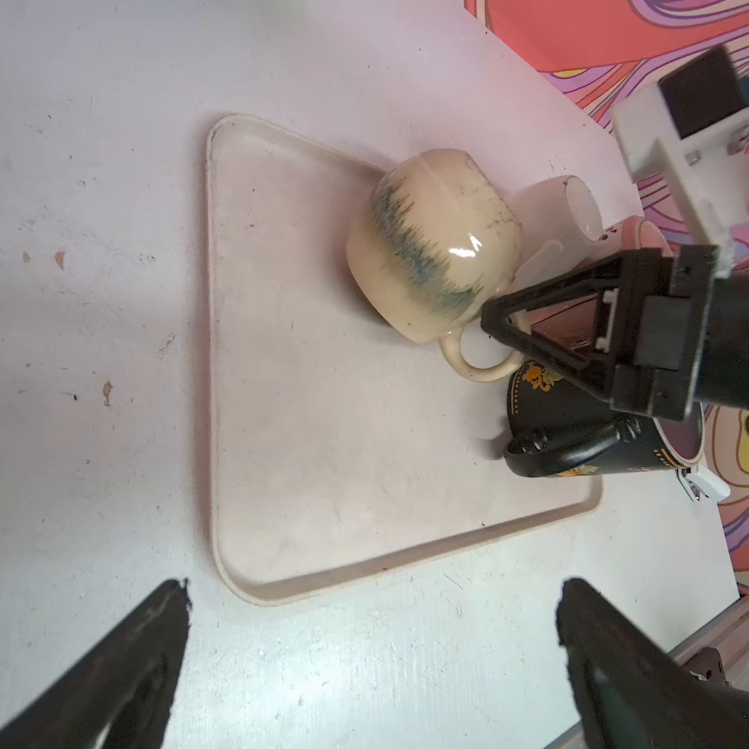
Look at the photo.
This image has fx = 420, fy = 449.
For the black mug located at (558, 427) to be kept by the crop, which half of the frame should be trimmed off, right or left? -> Left.
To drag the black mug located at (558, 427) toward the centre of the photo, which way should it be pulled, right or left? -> Left.
